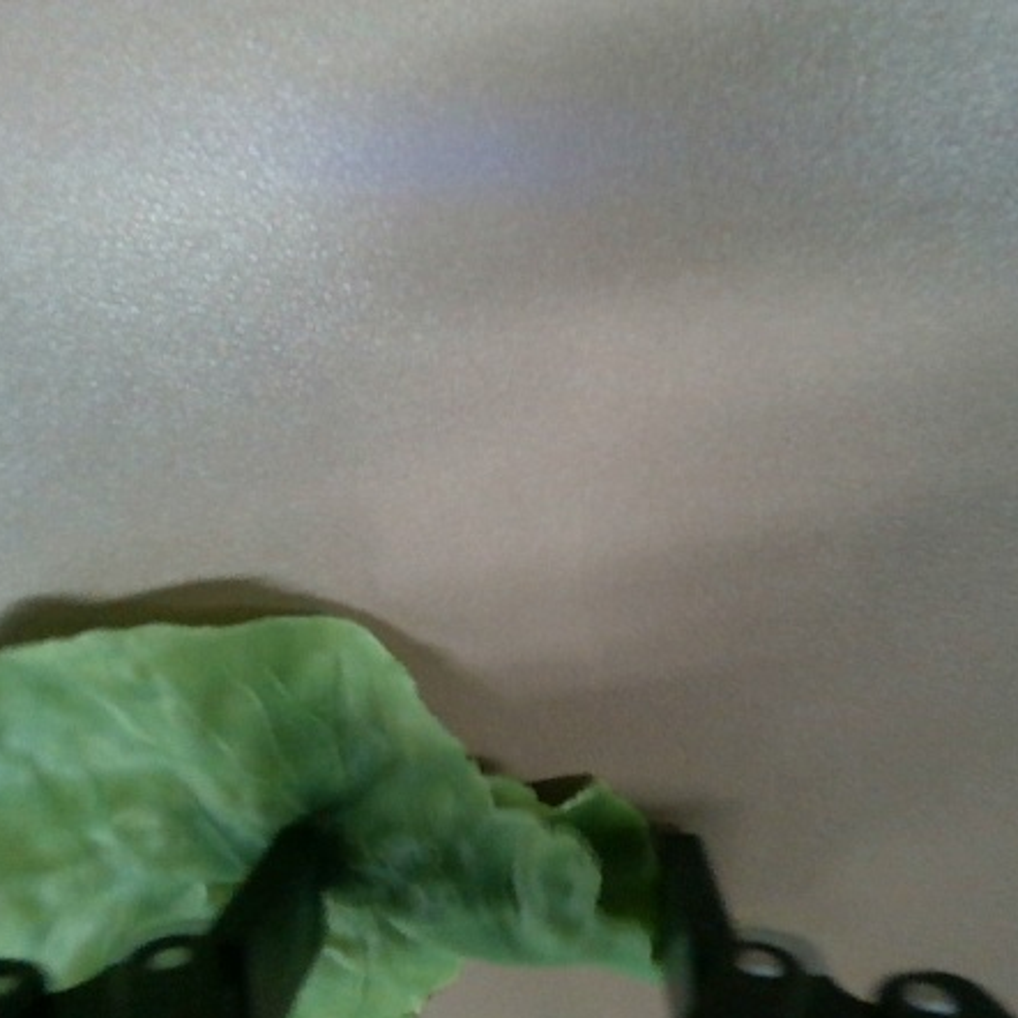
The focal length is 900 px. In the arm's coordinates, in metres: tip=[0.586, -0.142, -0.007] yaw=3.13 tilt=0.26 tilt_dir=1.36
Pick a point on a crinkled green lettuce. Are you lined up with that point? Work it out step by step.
Crinkled green lettuce: pixel (95, 784)
Going straight down, the gripper lands at: (490, 900)
Error right in the picture ≈ -0.058 m
Error up in the picture ≈ 0.036 m
Picture right, in the arm's axes = (cos(yaw), sin(yaw)) = (cos(3.13), sin(3.13)) = (-1.000, 0.012)
Picture up, in the arm's axes = (-sin(yaw), cos(yaw)) = (-0.012, -1.000)
Move = error right × picture right + error up × picture up = -0.058 × (-1.000, 0.012) + 0.036 × (-0.012, -1.000) = (0.058, -0.037) m
New position = tip + move = (0.586, -0.142) + (0.058, -0.037) = (0.644, -0.179) m
Distance to move = √(0.058² + (-0.037)²) = 0.069 m
Lined up (within 0.02 m)? 0.069 ≥ 0.02, so no
